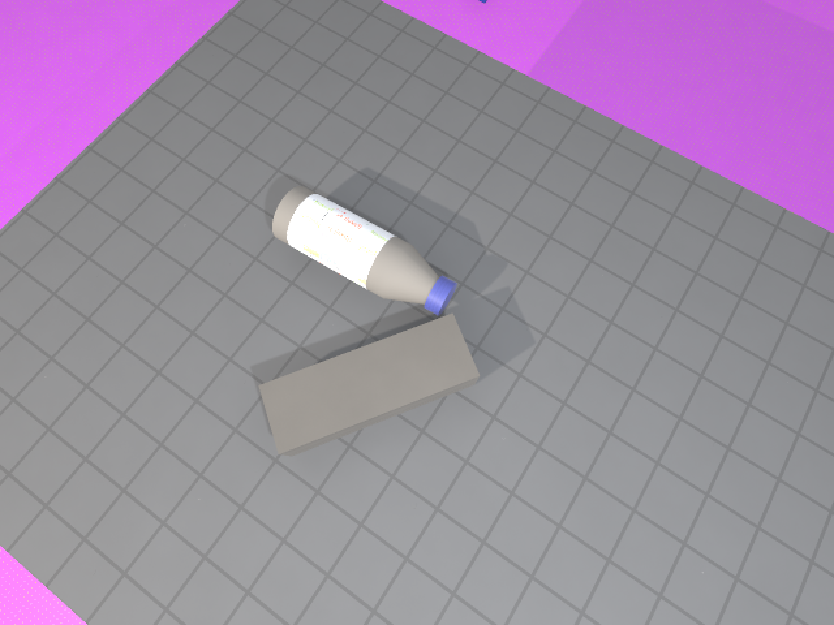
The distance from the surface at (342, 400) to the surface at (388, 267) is 0.105 m.
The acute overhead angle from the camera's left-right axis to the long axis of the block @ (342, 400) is 21 deg.
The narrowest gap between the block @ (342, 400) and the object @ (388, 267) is 0.006 m.
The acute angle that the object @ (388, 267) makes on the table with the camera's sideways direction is 31 deg.
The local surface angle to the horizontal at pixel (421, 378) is 0 deg.
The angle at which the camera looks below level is 72 deg.
